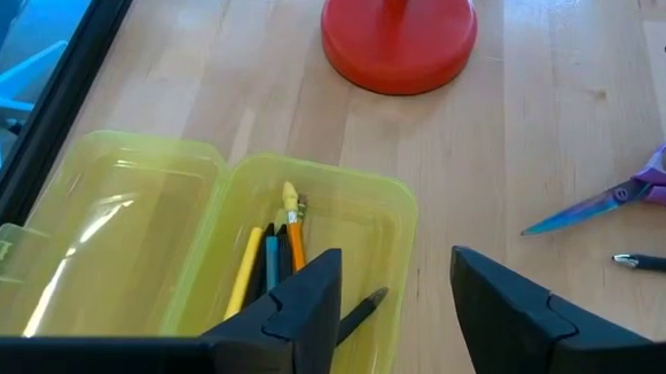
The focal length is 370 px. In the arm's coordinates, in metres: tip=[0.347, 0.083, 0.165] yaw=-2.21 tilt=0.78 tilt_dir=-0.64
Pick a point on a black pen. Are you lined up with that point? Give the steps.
Black pen: pixel (366, 309)
Going straight down, the gripper lands at: (378, 330)
Offset right in the picture ≈ -0.008 m
Offset up in the picture ≈ 0.014 m
Picture right, in the arm's axes = (cos(yaw), sin(yaw)) = (cos(-2.21), sin(-2.21)) = (-0.597, -0.803)
Picture up, in the arm's axes = (-sin(yaw), cos(yaw)) = (0.803, -0.597)
Move = offset right × picture right + offset up × picture up = -0.008 × (-0.597, -0.803) + 0.014 × (0.803, -0.597) = (0.016, -0.002) m
New position = tip + move = (0.347, 0.083) + (0.016, -0.002) = (0.363, 0.081) m
Distance to move = √(0.016² + (-0.002)²) = 0.016 m
Lined up (within 0.02 m)? 0.016 < 0.02, so yes
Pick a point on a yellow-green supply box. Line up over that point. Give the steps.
Yellow-green supply box: pixel (383, 200)
Going straight down, the gripper lands at: (378, 330)
Offset right in the picture ≈ 0.006 m
Offset up in the picture ≈ 0.102 m
Picture right, in the arm's axes = (cos(yaw), sin(yaw)) = (cos(-2.21), sin(-2.21)) = (-0.597, -0.803)
Picture up, in the arm's axes = (-sin(yaw), cos(yaw)) = (0.803, -0.597)
Move = offset right × picture right + offset up × picture up = 0.006 × (-0.597, -0.803) + 0.102 × (0.803, -0.597) = (0.078, -0.066) m
New position = tip + move = (0.347, 0.083) + (0.078, -0.066) = (0.425, 0.017) m
Distance to move = √(0.078² + (-0.066)²) = 0.102 m
Lined up to begin with (within 0.02 m)? 0.102 ≥ 0.02, so no
